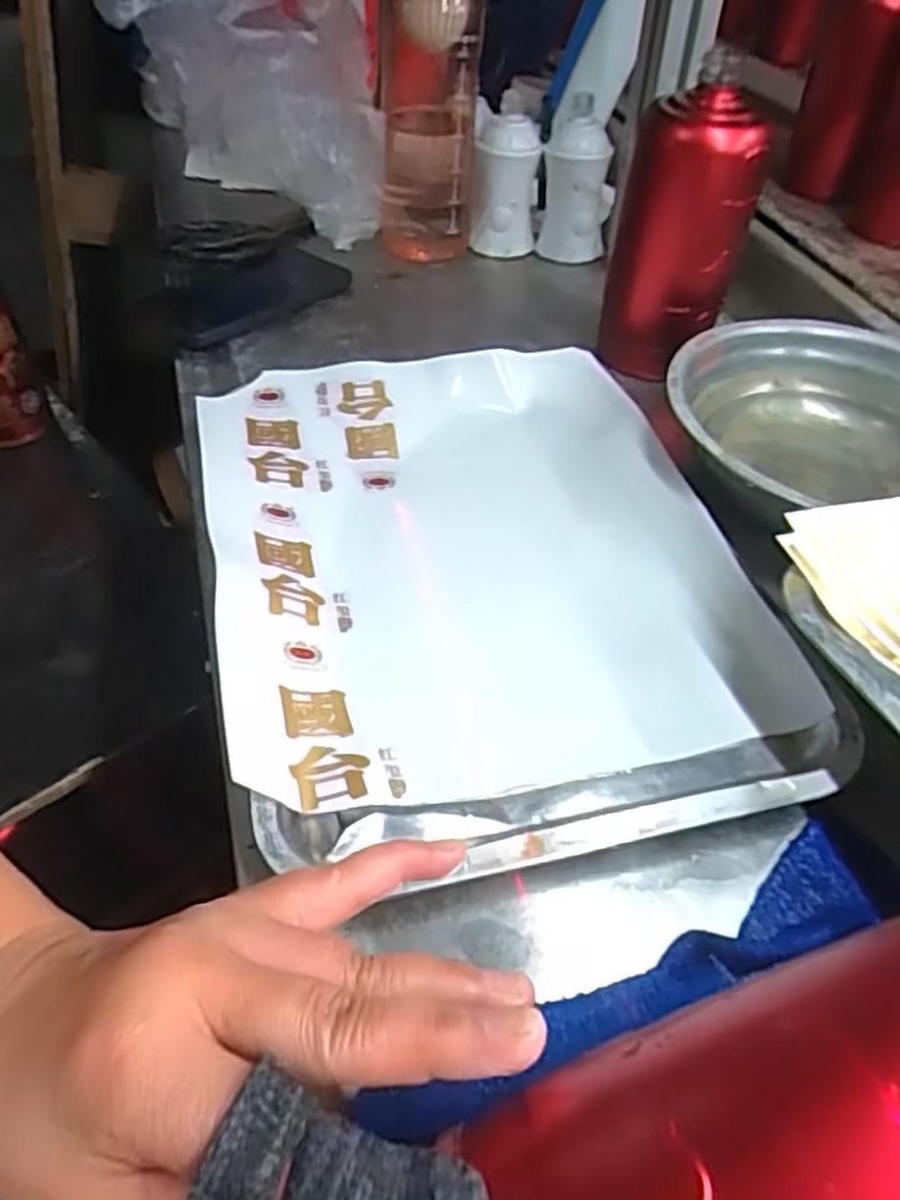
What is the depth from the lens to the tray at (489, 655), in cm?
40.2
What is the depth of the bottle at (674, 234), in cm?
49.4
